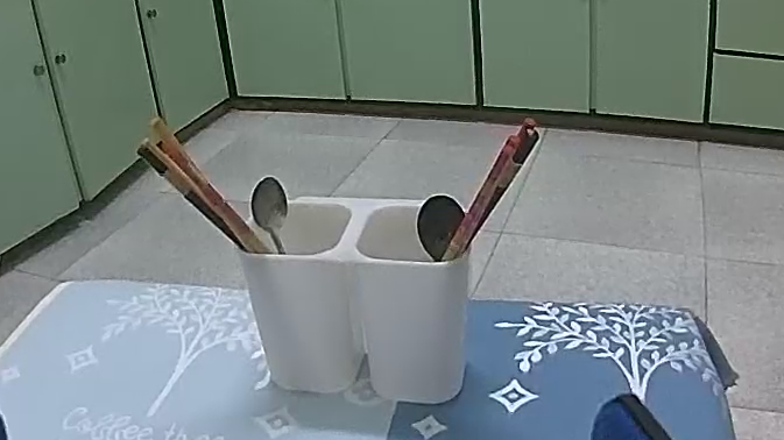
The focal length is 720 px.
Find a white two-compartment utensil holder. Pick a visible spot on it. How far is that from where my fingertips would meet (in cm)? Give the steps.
Where the fingertips would meet: at (305, 401), depth ~ 12.9 cm
White two-compartment utensil holder: at (353, 289), depth ~ 44.4 cm
Ahead = object depth - fingertip depth = 44.4 - 12.9 = 31.5 cm
Right of the fingertips ~ 3.2 cm
Down from the fingertips ~ 1.6 cm
Total distance = sqrt(ahead**2 + right**2 + down**2) = sqrt(31.5**2 + 3.2**2 + 1.6**2) = 31.7 cm
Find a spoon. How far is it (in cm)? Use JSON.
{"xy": [269, 199], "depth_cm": 49.4}
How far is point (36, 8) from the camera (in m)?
1.723
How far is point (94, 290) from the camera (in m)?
0.654
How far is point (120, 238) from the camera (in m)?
1.849
